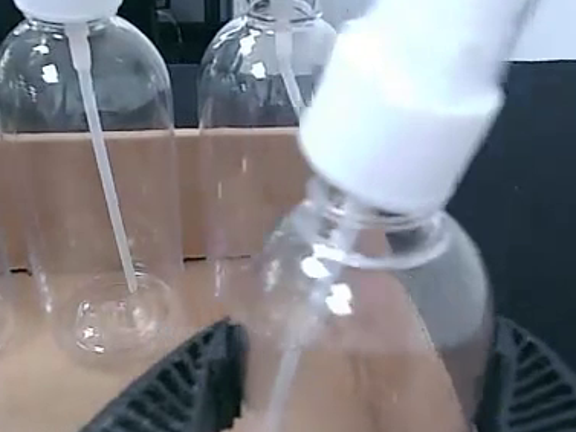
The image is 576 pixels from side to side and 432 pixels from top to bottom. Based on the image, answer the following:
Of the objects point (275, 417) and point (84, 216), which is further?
point (84, 216)

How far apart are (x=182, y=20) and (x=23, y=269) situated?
1696mm

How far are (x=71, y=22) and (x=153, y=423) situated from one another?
0.329 feet

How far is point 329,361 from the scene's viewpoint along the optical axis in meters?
0.110

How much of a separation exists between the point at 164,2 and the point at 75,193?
173.2 centimetres

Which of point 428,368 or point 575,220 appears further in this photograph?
point 575,220

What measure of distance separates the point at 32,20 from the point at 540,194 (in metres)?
0.191

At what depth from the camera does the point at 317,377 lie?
0.112 meters

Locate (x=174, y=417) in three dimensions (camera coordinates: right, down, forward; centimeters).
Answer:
(-1.7, 3.0, 10.6)

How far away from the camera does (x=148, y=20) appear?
1751 mm

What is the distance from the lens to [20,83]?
0.168 metres

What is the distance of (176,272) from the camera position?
0.707ft

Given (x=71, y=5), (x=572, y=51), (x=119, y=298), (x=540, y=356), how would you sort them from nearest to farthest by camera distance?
1. (x=540, y=356)
2. (x=71, y=5)
3. (x=119, y=298)
4. (x=572, y=51)

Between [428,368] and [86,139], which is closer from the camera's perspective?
[428,368]

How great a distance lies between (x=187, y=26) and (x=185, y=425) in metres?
1.806

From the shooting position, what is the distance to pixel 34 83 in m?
0.167

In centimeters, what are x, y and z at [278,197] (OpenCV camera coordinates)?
(-0.3, -0.5, 20.1)

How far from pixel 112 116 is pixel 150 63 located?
0.055ft

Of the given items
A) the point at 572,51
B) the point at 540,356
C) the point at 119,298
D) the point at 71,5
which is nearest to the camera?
the point at 540,356

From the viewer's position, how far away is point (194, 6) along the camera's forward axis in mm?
1816

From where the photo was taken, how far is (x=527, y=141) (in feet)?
0.962

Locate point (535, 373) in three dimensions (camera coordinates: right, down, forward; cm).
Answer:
(3.9, 2.5, 10.7)

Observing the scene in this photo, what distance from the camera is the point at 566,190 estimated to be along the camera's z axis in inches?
10.58
